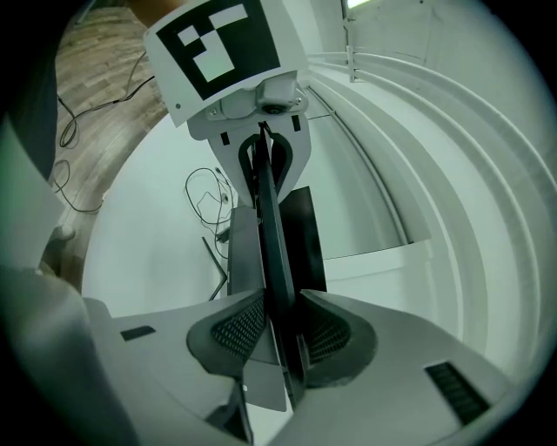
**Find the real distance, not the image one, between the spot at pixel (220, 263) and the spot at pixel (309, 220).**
0.474 metres

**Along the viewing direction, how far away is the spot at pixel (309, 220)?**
0.434 metres

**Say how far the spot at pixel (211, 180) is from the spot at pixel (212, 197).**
0.096 metres

